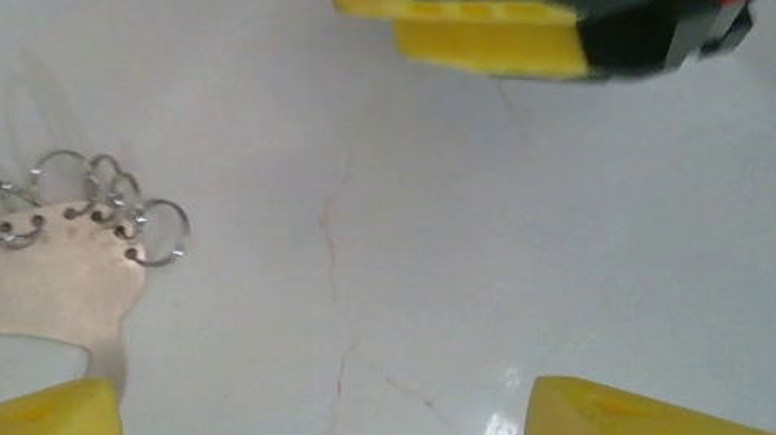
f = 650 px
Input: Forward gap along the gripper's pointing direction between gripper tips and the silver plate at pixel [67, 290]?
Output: Something like 102 millimetres.
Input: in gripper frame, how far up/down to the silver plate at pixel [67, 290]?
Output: Move the gripper 54 millimetres down.
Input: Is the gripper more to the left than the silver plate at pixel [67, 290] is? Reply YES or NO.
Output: NO
